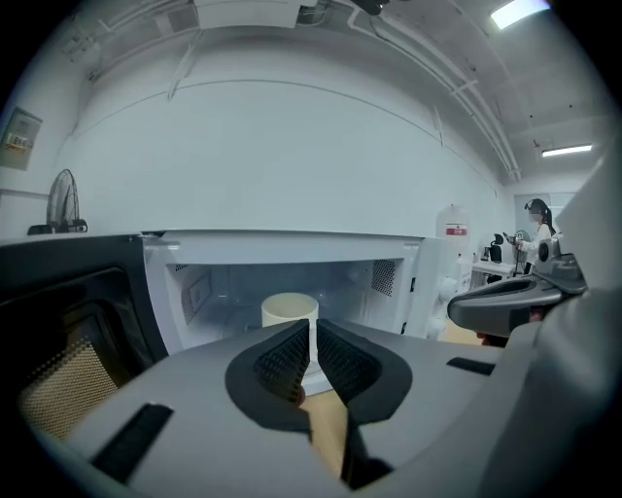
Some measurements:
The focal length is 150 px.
**which is nearer, point x=203, y=227 or point x=248, y=294**
point x=203, y=227

**which is nearer, point x=445, y=270 or point x=326, y=292**
point x=445, y=270

**which is nearer, point x=229, y=317 or point x=446, y=241**
point x=446, y=241

**distance camera point x=232, y=282
Say it as you would aloud.**
three hundred fifty-one millimetres

**What's the spatial distance between point x=326, y=292 and point x=248, y=294? Say it as you would aloud.**
two hundred fifteen millimetres

**Distance from point x=445, y=270 to point x=232, y=282? Say it as you would aloud.**
four hundred fifty millimetres

**Please give distance of point x=203, y=227 from point x=446, y=241. Say it as you would aloud.**
two hundred ninety-six millimetres

